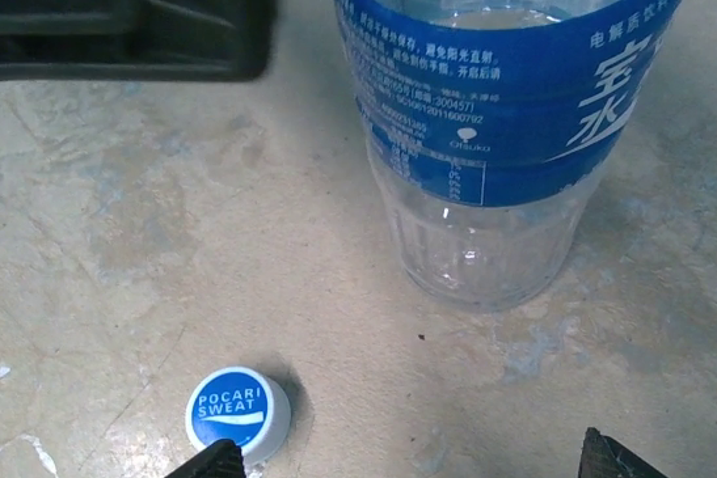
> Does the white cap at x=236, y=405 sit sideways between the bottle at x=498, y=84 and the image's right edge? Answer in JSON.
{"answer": "no"}
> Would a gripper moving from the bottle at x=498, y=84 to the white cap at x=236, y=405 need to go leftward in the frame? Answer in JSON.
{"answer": "yes"}
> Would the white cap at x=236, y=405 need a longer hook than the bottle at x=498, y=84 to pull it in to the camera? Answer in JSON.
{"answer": "yes"}
